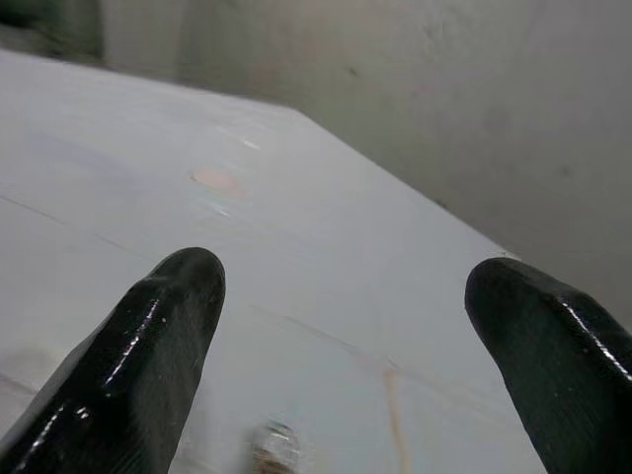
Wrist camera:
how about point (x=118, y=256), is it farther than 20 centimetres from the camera Yes
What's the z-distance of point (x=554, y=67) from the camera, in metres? Somewhere near 0.797 metres.
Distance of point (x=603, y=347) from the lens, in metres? Approximately 0.064 metres.
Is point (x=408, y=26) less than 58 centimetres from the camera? No
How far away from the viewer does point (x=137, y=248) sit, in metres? Approximately 0.275 metres.
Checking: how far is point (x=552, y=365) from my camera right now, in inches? Around 2.9 inches.
